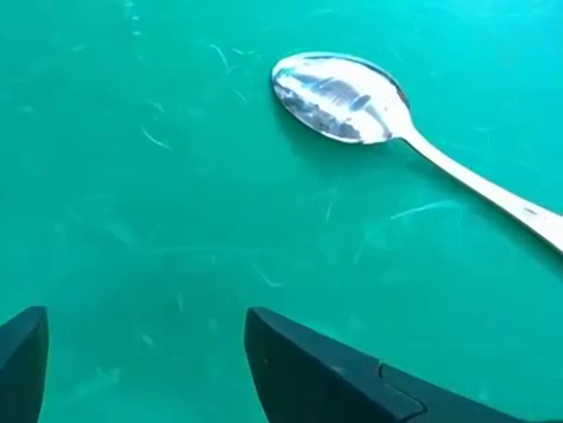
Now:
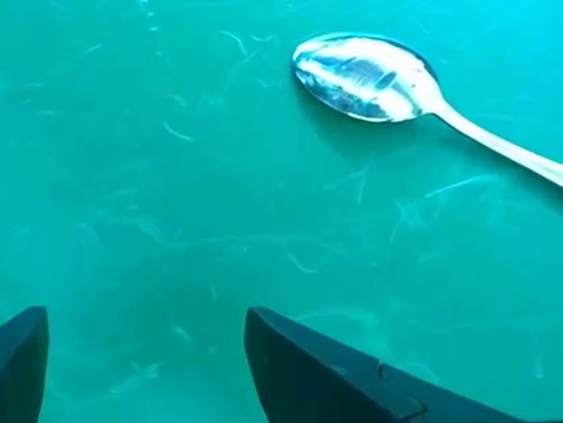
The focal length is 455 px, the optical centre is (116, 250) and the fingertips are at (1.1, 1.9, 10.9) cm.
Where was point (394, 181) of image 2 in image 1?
[361, 201]
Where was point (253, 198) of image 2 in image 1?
[225, 209]
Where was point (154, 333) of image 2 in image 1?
[121, 338]
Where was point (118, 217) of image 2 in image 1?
[92, 220]
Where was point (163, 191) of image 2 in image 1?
[137, 196]
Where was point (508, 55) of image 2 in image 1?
[474, 88]
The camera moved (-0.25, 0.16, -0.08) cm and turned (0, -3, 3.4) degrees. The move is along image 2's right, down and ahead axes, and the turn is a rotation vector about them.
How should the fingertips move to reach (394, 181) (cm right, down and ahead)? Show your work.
In image 1: (361, 201)
Lens distortion: small
Corrected for the turn = (361, 201) rotated by (0, 3, -3.4) degrees = (389, 184)
Parallax in x = 389 - 394 = -5 px, too small to triangulate
Estimated depth ~ 19.9 cm
Right of the camera = (x - centre x) * depth / focal length = (394 - 116) * 19.9 / 455 = 12.2 cm
Down from the camera = (y - centre y) * depth / focal length = (181 - 250) * 19.9 / 455 = -3.0 cm
From the fingertips = (right, down, depth) - fingertips = (12.2, -3.0, 19.9) - (1.1, 1.9, 10.9) = (11.1, -4.9, 9.0) cm
If I closed now, would that point be between the fingertips? no
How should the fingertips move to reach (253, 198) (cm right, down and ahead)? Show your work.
In image 1: (225, 209)
Lens distortion: small
Corrected for the turn = (225, 209) rotated by (0, 3, -3.4) degrees = (248, 201)
Parallax in x = 248 - 253 = -5 px, too small to triangulate
Estimated depth ~ 20.8 cm
Right of the camera = (x - centre x) * depth / focal length = (253 - 116) * 20.8 / 455 = 6.3 cm
Down from the camera = (y - centre y) * depth / focal length = (198 - 250) * 20.8 / 455 = -2.4 cm
From the fingertips = (right, down, depth) - fingertips = (6.3, -2.4, 20.8) - (1.1, 1.9, 10.9) = (5.2, -4.3, 9.9) cm
If I closed now, would that point be between the fingertips? no
